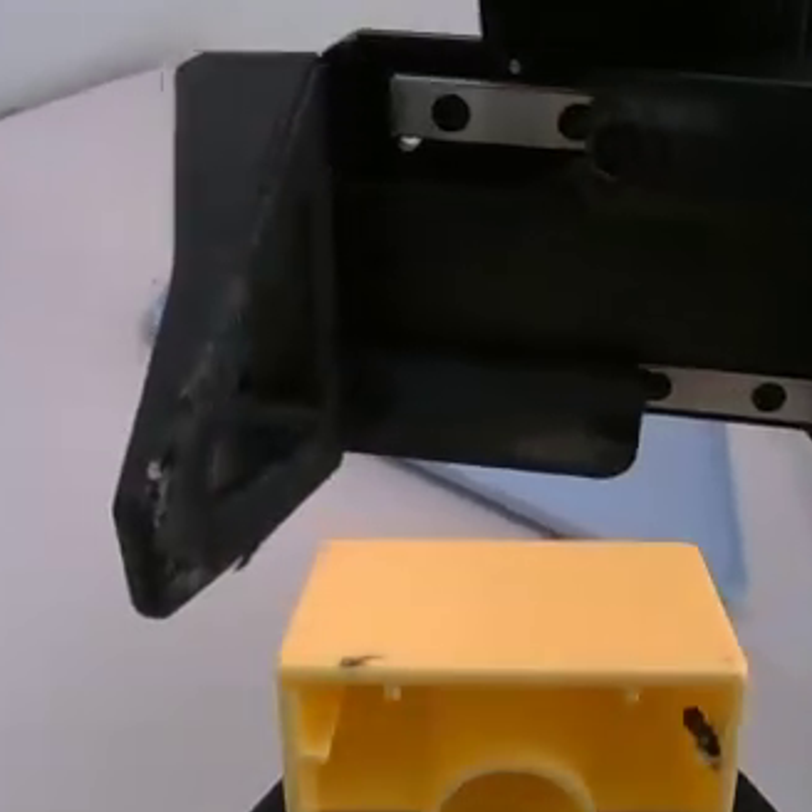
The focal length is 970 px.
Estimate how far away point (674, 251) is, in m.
0.148
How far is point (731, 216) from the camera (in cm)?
14.2
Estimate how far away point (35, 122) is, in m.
0.679
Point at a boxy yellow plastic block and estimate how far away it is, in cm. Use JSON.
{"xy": [511, 714], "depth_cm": 6.7}
